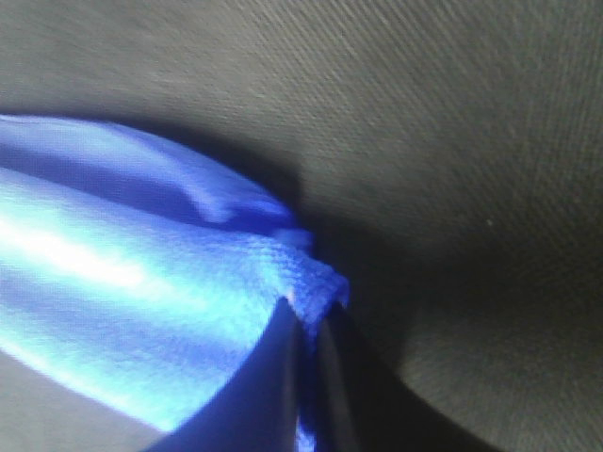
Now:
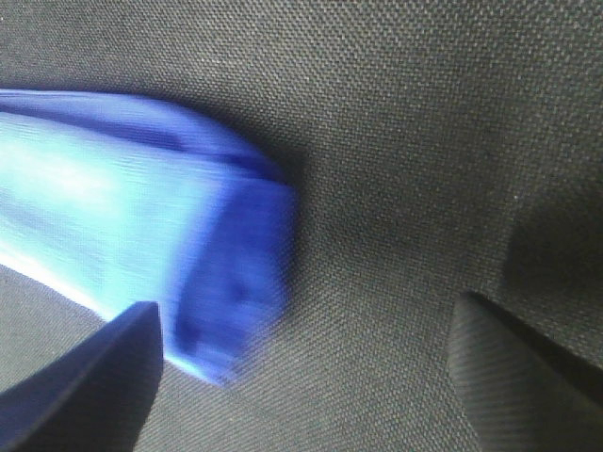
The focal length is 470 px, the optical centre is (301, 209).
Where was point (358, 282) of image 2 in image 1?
hidden
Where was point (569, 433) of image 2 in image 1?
on the gripper
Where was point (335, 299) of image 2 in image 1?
hidden
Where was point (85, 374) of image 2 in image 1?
on the gripper
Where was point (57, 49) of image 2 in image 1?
out of view
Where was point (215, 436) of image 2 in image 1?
out of view
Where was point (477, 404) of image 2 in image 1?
on the gripper
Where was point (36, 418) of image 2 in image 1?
on the gripper
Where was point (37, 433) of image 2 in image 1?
on the gripper
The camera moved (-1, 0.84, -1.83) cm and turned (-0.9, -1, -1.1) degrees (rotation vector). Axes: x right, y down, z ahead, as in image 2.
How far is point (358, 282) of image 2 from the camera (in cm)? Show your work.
Match in image 1: hidden, so can't triangulate
Depth by eye ≈ 15.8 cm
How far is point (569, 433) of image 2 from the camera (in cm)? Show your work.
Match in image 1: it moves with the camera, so can't triangulate
Depth by eye ≈ 7.2 cm
